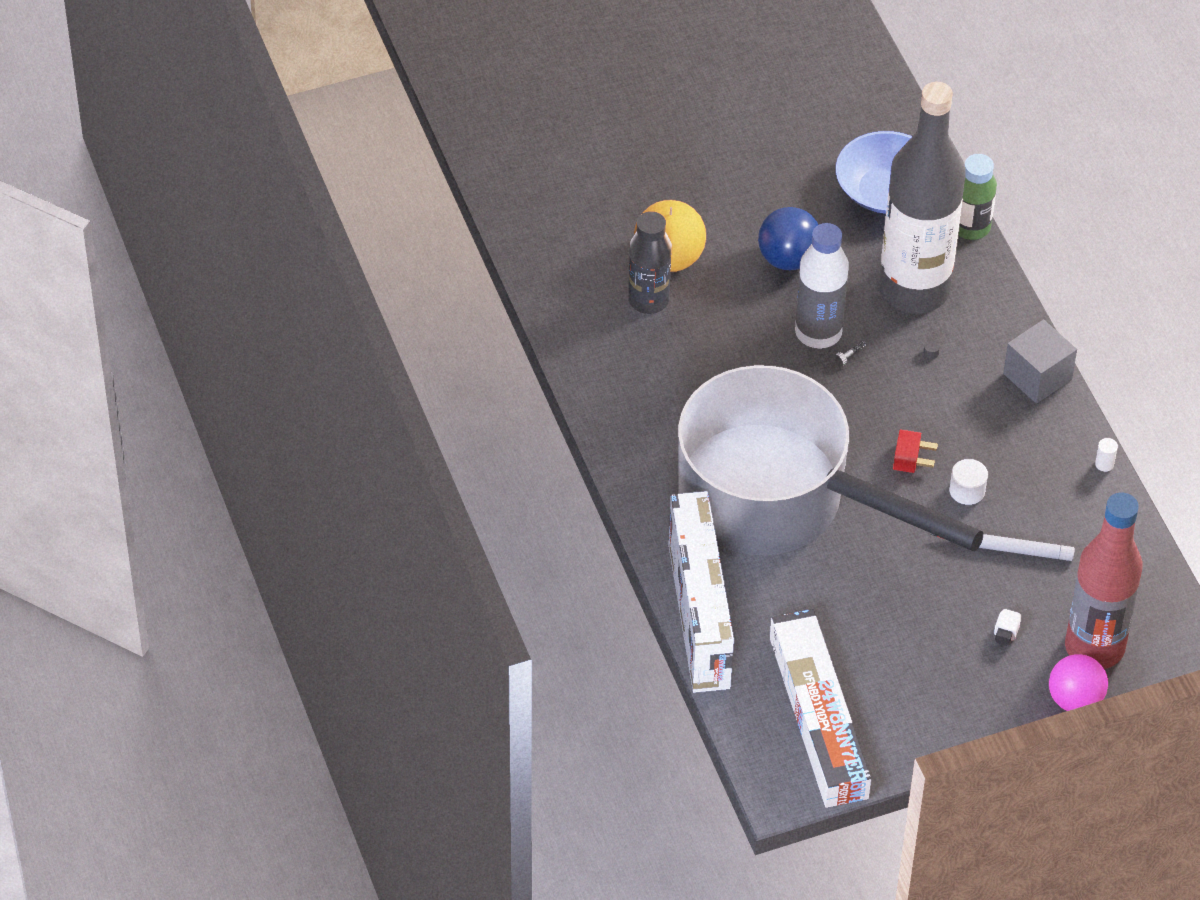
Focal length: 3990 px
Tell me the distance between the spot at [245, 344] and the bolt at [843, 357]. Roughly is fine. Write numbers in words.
sixty-seven centimetres
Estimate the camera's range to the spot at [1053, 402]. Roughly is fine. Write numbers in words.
four hundred twelve centimetres
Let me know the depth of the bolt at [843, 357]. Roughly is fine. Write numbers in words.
four hundred thirteen centimetres
